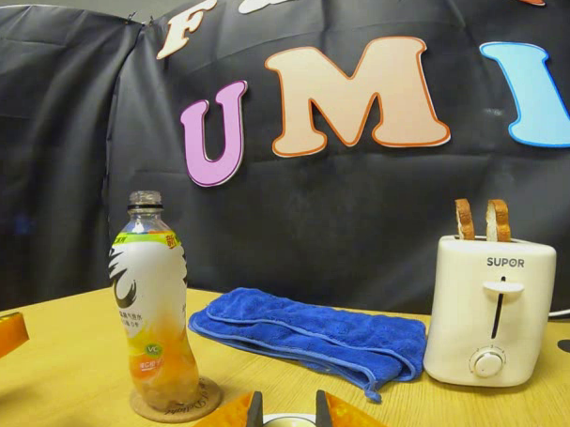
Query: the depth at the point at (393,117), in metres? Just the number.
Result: 0.59
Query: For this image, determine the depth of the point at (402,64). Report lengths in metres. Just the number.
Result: 0.58
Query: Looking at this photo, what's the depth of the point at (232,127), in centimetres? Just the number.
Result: 80
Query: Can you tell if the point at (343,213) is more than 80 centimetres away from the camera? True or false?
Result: false
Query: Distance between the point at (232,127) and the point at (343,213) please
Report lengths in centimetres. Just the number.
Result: 41
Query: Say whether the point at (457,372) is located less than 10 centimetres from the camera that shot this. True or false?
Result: false
